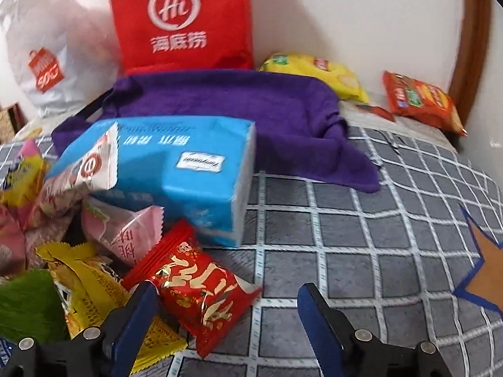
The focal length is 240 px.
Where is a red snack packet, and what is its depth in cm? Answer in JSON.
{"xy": [207, 298], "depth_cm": 11.9}
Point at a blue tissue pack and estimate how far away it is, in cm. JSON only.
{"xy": [192, 167], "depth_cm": 13.7}
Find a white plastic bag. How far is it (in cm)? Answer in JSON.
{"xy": [63, 55], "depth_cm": 27.9}
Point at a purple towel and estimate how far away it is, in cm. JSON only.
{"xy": [301, 128], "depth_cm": 25.0}
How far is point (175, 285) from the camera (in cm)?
12.0
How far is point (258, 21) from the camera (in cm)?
34.2
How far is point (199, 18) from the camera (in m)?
0.267
